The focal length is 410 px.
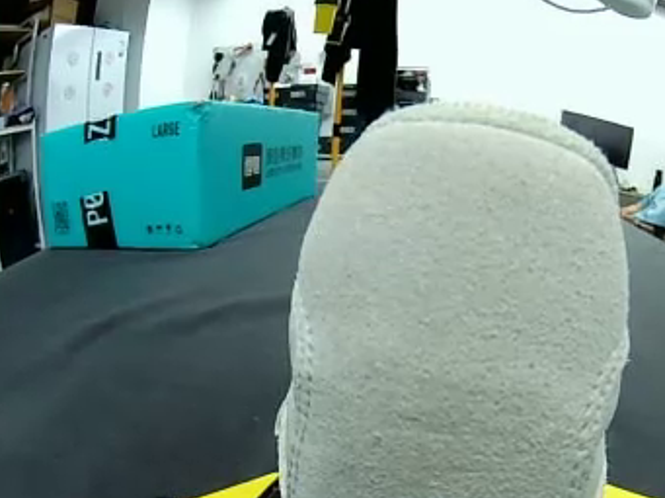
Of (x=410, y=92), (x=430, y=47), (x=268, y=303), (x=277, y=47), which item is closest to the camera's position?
(x=268, y=303)

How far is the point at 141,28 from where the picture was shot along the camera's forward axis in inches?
112.76

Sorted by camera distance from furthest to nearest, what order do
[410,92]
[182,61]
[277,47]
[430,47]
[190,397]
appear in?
[182,61] → [430,47] → [410,92] → [277,47] → [190,397]

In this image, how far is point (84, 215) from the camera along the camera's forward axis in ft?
1.51

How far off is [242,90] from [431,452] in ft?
12.28

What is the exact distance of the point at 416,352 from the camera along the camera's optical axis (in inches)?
2.20

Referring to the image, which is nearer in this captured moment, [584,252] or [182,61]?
[584,252]

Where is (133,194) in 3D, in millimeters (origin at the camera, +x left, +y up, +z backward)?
(229, 70, -431)

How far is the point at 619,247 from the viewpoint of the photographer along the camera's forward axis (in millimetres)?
53

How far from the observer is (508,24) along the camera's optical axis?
2.67m

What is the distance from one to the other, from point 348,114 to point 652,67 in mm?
2473

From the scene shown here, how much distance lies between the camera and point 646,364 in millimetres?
194

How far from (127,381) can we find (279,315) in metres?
0.11

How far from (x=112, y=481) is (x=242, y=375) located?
89 mm

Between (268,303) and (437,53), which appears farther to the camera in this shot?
(437,53)

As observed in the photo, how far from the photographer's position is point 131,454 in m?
0.14

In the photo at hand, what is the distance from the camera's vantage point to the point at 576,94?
2.63 meters

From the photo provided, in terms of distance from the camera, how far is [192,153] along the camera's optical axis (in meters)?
0.40

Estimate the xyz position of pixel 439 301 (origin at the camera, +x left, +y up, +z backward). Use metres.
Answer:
(-0.015, -0.007, -0.056)

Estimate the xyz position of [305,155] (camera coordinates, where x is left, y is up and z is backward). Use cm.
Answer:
(5.1, 16.3, -70.6)

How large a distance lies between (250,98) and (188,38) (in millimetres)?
987

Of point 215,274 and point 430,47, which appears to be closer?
point 215,274

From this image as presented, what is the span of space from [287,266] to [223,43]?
370.1 cm
